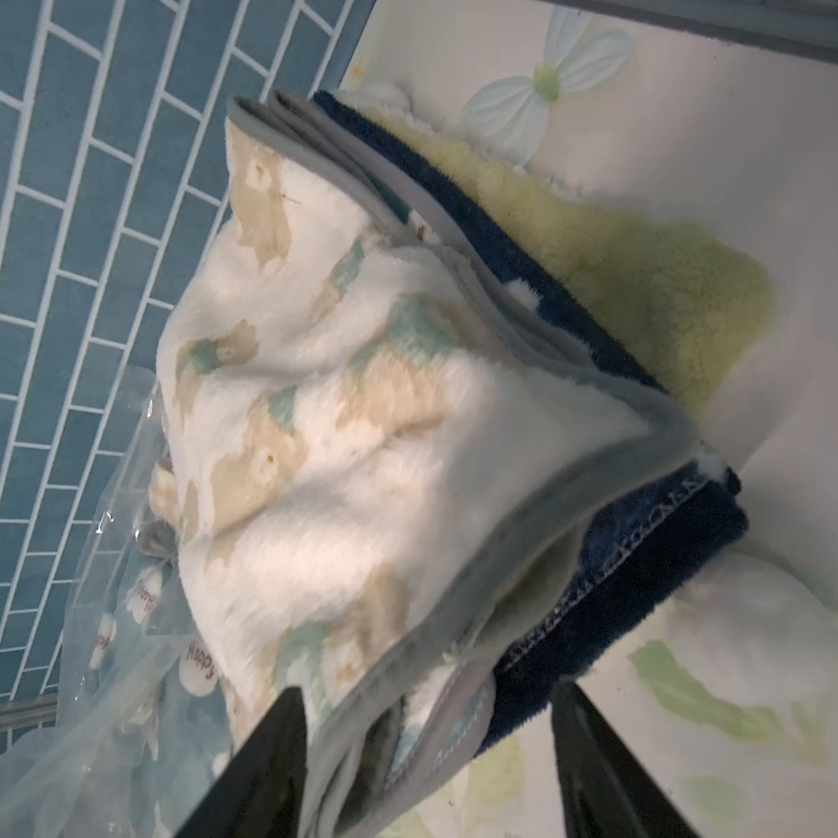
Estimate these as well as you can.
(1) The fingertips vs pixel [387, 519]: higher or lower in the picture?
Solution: In the picture, the fingertips appear lower than pixel [387, 519].
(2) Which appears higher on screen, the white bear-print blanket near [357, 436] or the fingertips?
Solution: In the picture, the white bear-print blanket near [357, 436] appears higher than the fingertips.
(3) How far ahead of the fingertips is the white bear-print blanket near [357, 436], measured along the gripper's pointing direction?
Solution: 8.7 centimeters from the fingertips.
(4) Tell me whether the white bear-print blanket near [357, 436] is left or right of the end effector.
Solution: I'm going with left.
